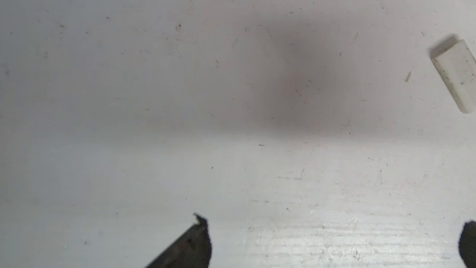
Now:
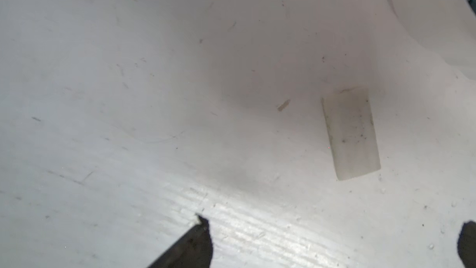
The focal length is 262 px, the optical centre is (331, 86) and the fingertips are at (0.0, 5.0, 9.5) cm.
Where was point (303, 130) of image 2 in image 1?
[428, 89]
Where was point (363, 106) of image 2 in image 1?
[466, 53]
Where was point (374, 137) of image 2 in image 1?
out of view
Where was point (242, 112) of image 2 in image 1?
[382, 92]
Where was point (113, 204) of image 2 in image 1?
[323, 186]
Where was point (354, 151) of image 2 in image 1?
[472, 88]
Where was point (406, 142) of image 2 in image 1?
out of view
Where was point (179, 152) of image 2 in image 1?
[352, 135]
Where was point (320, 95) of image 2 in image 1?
[431, 59]
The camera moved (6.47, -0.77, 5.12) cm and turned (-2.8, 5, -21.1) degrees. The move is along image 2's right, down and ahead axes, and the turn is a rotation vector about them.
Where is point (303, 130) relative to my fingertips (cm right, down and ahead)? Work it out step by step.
In image 1: (428, 89)
Lens distortion: small
Corrected for the turn = (428, 89) rotated by (2.8, -5, 21.1) degrees = (398, 106)
Disparity in x = 398 − 303 = 95 px
Pixels from centre = 398 − 331 = 67 px
Depth = (focal length × move right − pixels from centre × move ahead) / disparity = (262 × 6.47 − 67 × 5.12) / 95 = (1695.14 − 343.04) / 95 = 1352.1 / 95 = 14.2 cm
Right of the camera = (x − centre x) × depth / focal length = (303 − 331) × 14.2 / 262 = -1.5 cm
Down from the camera = (y − centre y) × depth / focal length = (130 − 86) × 14.2 / 262 = 2.4 cm
Offset = (right, down, depth) − fingertips = (-1.5, 2.4, 14.2) − (0.0, 5.0, 9.5) = (-1.5, -2.6, 4.7) cm
Between the fingers? no
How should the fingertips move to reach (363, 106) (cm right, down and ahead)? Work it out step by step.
In image 1: (466, 53)
Lens distortion: small
Corrected for the turn = (466, 53) rotated by (2.8, -5, 21.1) degrees = (444, 87)
Disparity in x = 444 − 363 = 81 px
Pixels from centre = 444 − 331 = 113 px
Depth = (focal length × move right − pixels from centre × move ahead) / disparity = (262 × 6.47 − 113 × 5.12) / 81 = (1695.14 − 578.56) / 81 = 1116.58 / 81 = 13.8 cm
Right of the camera = (x − centre x) × depth / focal length = (363 − 331) × 13.8 / 262 = 1.7 cm
Down from the camera = (y − centre y) × depth / focal length = (106 − 86) × 13.8 / 262 = 1.1 cm
Offset = (right, down, depth) − fingertips = (1.7, 1.1, 13.8) − (0.0, 5.0, 9.5) = (1.7, -3.9, 4.3) cm
Between the fingers? no
